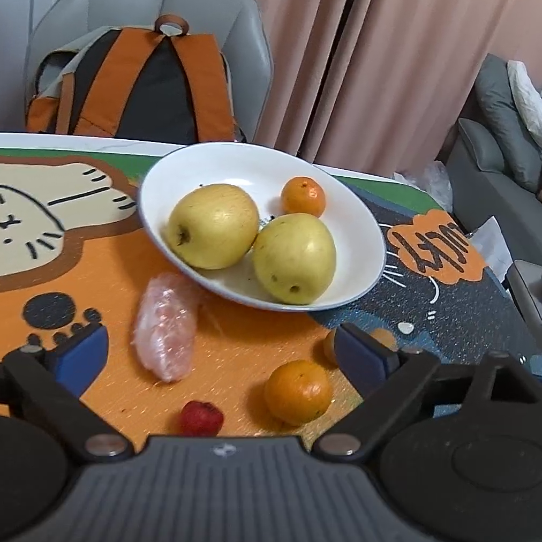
When you look at this photo, can you tell me which of the two, the white plate or the strawberry at (201, 419), is positioned farther away from the camera that took it?
the white plate
Can you tell whether the yellow pear at (213, 225) is broader than 10cm? Yes or no?
no
What is the distance between the camera and the yellow pear at (213, 225)?
approximately 26.1cm
